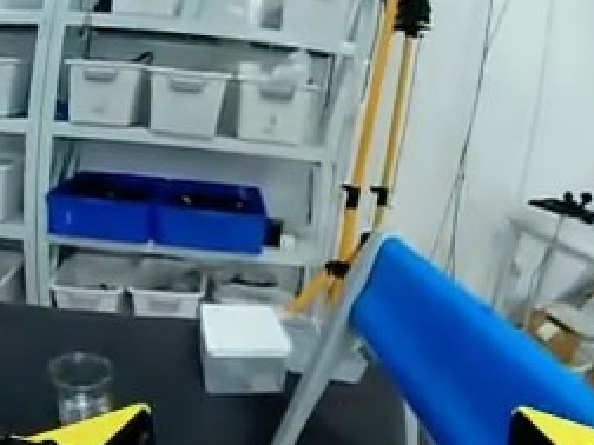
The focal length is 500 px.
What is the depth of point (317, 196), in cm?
231.5
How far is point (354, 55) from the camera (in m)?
1.77
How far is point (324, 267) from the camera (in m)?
1.86
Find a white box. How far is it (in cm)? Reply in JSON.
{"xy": [243, 337], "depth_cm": 60.2}
